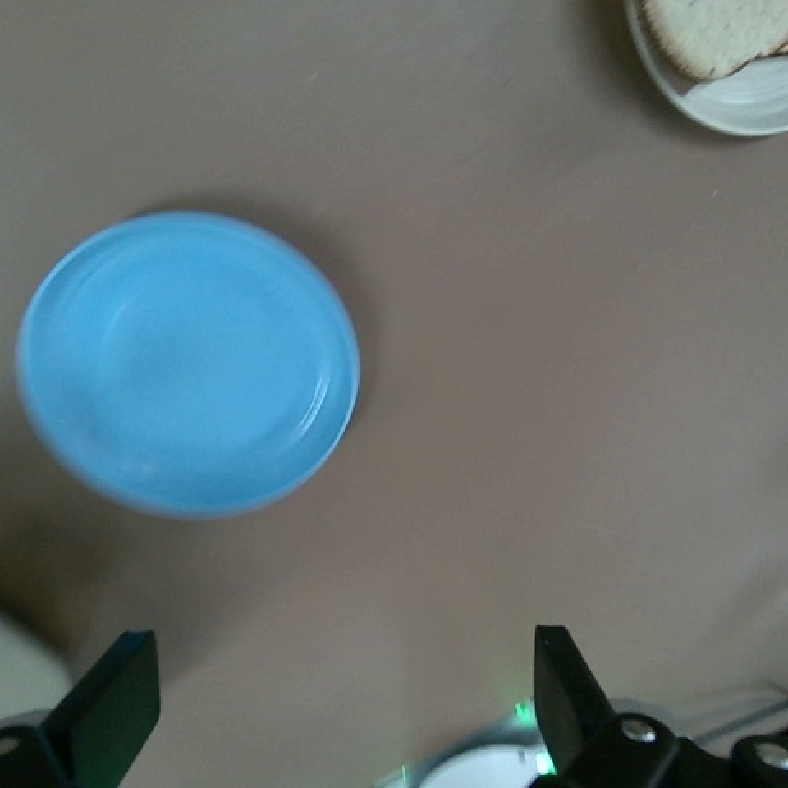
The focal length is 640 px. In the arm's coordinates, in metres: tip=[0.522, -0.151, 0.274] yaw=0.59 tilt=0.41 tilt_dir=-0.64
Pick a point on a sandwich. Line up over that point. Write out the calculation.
Sandwich: at (731, 28)
Going straight down, the gripper lands at: (310, 312)
Offset right in the picture: about 0.253 m
Offset up in the picture: about 0.152 m
Picture right, in the arm's axes = (cos(yaw), sin(yaw)) = (cos(0.59), sin(0.59)) = (0.831, 0.556)
Picture up, in the arm's axes = (-sin(yaw), cos(yaw)) = (-0.556, 0.831)
Move = offset right * picture right + offset up * picture up = 0.253 * (0.831, 0.556) + 0.152 * (-0.556, 0.831) = (0.126, 0.267) m
Goal = tip + move = (0.522, -0.151) + (0.126, 0.267) = (0.648, 0.116) m
Distance to move = sqrt(0.126^2 + 0.267^2) = 0.295 m
Already lined up (within 0.02 m)? 0.295 >= 0.02, so no
